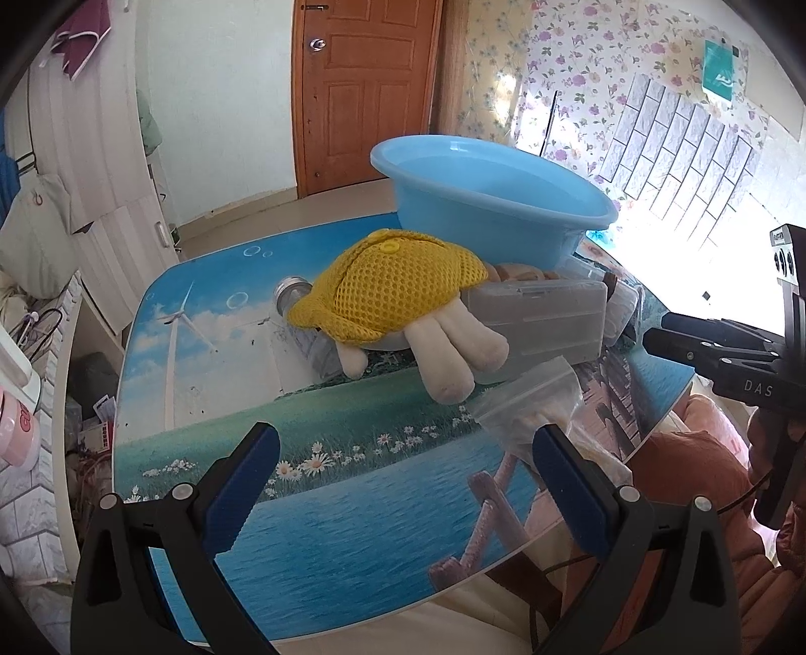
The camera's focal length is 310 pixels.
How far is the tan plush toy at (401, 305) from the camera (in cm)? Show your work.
Real size ≈ 9.1 cm
Edges: (344, 252), (472, 372)
Apparent size = √((472 - 344)² + (372 - 252)²) = 175 px
Depth = focal length · real size / apparent size = 310 · 9.1 / 175 = 16.1 cm
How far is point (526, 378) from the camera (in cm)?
17.7
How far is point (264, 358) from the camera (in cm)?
20.4
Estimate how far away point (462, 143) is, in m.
0.346
